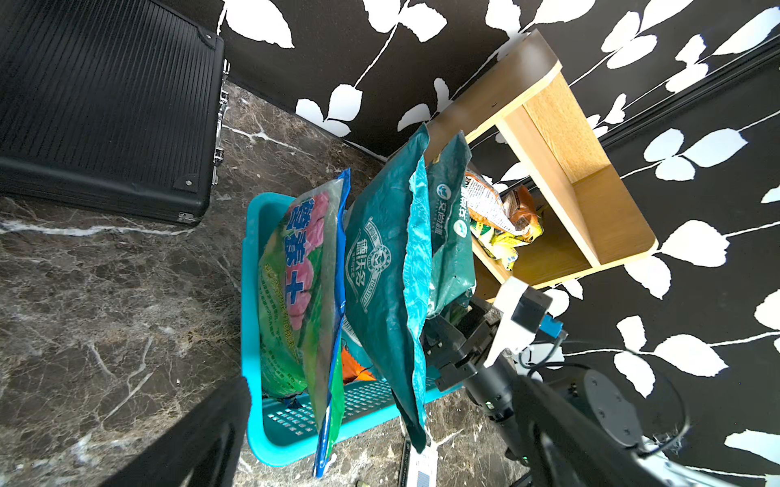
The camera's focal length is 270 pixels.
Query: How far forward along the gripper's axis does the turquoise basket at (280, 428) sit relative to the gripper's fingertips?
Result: 100 millimetres
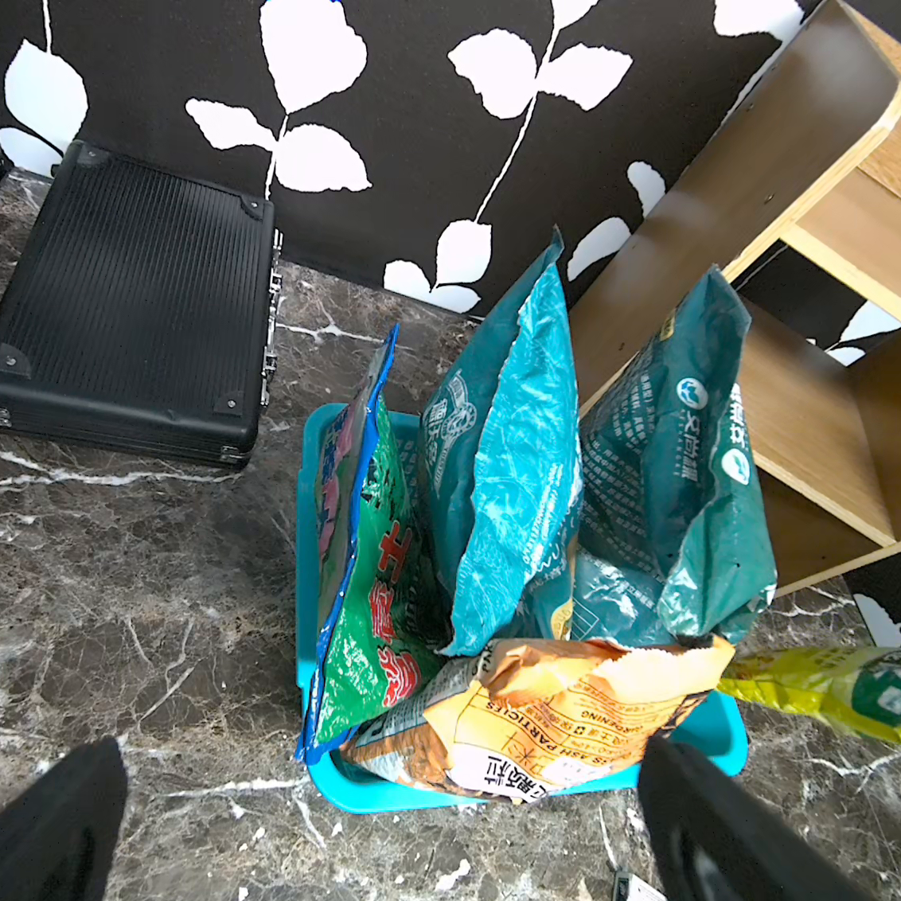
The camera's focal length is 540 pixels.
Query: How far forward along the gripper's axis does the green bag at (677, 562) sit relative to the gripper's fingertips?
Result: 142 millimetres
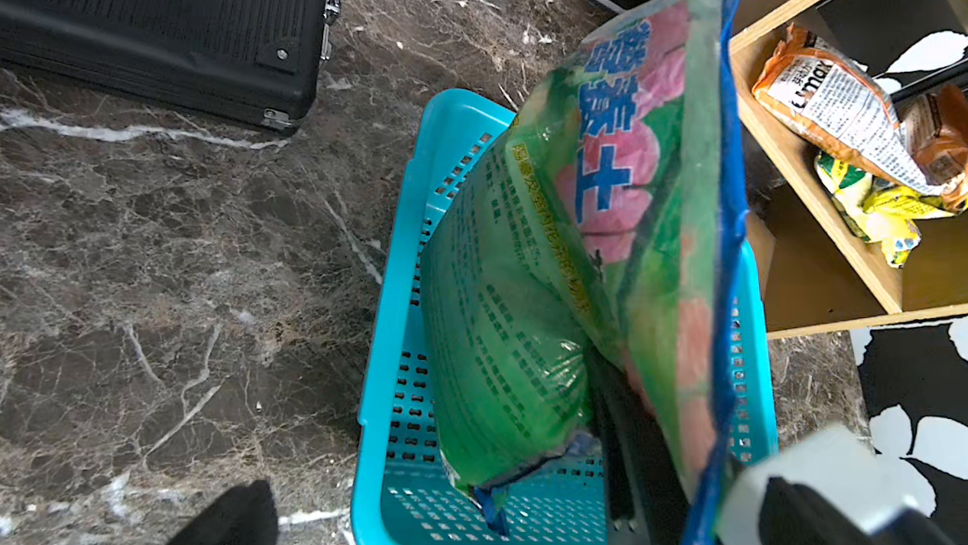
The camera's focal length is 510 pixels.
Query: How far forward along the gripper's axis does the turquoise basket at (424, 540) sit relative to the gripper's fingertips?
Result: 99 millimetres
